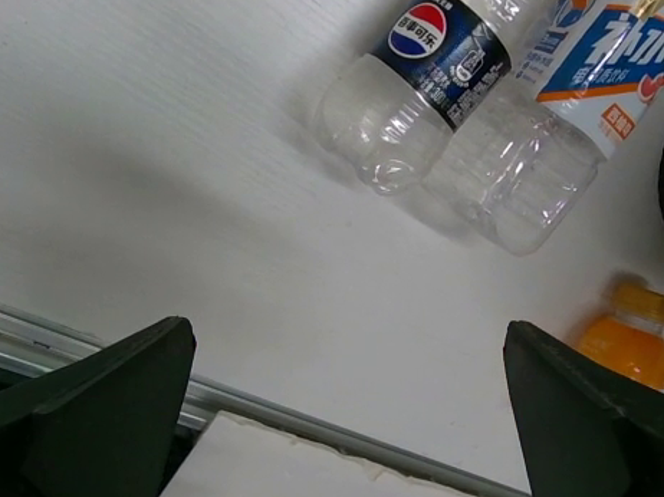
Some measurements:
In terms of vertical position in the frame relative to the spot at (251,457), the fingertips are further up.
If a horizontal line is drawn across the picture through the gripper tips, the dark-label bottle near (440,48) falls above it.
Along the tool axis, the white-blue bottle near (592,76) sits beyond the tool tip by 5.9 inches.
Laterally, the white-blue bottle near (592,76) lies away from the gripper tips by 4.3 inches right.
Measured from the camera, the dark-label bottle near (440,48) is 9.6 inches away.
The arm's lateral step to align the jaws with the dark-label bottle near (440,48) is 1.4 inches right.
